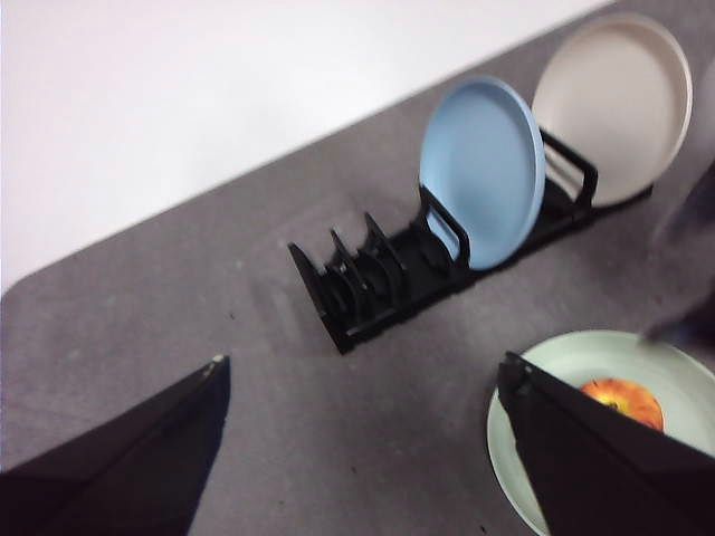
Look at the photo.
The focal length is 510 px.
How far ahead of the fingertips, along the gripper's axis, is the green plate located at x=593, y=352 (centimetres)?
31.1 cm
How far up or down in the gripper frame must the TCP shift to be aligned with the apple located at x=625, y=400 (centimetres)?
down: 16.2 cm
Would the hand remain short of the apple located at x=625, y=400 following a 11 cm forward move along its axis? Yes or no?
yes
sideways move needed to align with the green plate located at x=593, y=352 (centimetres)?
right: 21.6 cm
how far is the apple located at x=625, y=400 off the gripper centerline, left or right (centimetres)?
right: 20.0 cm
